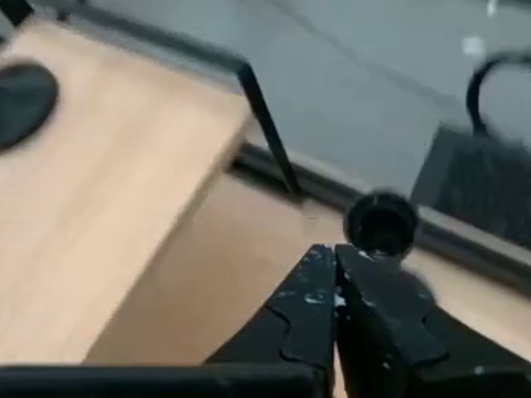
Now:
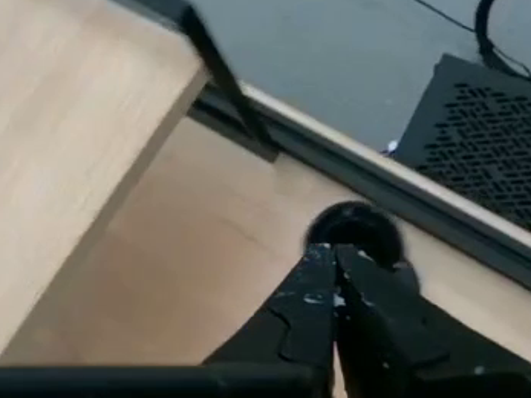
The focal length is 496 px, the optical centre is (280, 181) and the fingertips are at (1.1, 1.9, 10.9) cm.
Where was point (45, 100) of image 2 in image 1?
[125, 146]
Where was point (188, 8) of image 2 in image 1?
[245, 65]
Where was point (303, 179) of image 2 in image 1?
[326, 219]
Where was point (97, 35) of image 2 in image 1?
[166, 96]
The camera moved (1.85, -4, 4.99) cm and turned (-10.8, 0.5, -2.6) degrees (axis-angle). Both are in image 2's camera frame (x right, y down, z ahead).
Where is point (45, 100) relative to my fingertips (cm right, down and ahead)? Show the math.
In image 1: (125, 146)
Lens distortion: small
With the camera's turn undone = (125, 146) rotated by (10.8, -0.5, 2.6) degrees = (119, 42)
Disparity in x = 119 - 45 = 74 px
Pixels from centre = 119 - 280 = -161 px
Depth = (focal length · move right - pixels from centre · move ahead) / disparity = (496 · 1.85 - (-161) · 4.99) / 74 = (917.6 - (-803.39)) / 74 = 1720.99 / 74 = 23.3 cm
Right of the camera = (x - centre x) · depth / focal length = (45 - 280) · 23.3 / 496 = -11.0 cm
Down from the camera = (y - centre y) · depth / focal length = (100 - 181) · 23.3 / 496 = -3.8 cm
From the fingertips = (right, down, depth) - fingertips = (-11.0, -3.8, 23.3) - (1.1, 1.9, 10.9) = (-12.1, -5.7, 12.4) cm
Between the fingers? no
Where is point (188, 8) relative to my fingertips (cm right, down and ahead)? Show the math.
In image 1: (245, 65)
Lens distortion: small
With the camera's turn undone = (245, 65) rotated by (10.8, -0.5, 2.6) degrees = (246, -41)
Disparity in x = 246 - 188 = 58 px
Pixels from centre = 246 - 280 = -34 px
Depth = (focal length · move right - pixels from centre · move ahead) / disparity = (496 · 1.85 - (-34) · 4.99) / 58 = (917.6 - (-169.66)) / 58 = 1087.26 / 58 = 18.7 cm
Right of the camera = (x - centre x) · depth / focal length = (188 - 280) · 18.7 / 496 = -3.5 cm
Down from the camera = (y - centre y) · depth / focal length = (8 - 181) · 18.7 / 496 = -6.5 cm
From the fingertips = (right, down, depth) - fingertips = (-3.5, -6.5, 18.7) - (1.1, 1.9, 10.9) = (-4.6, -8.4, 7.8) cm
Between the fingers? no
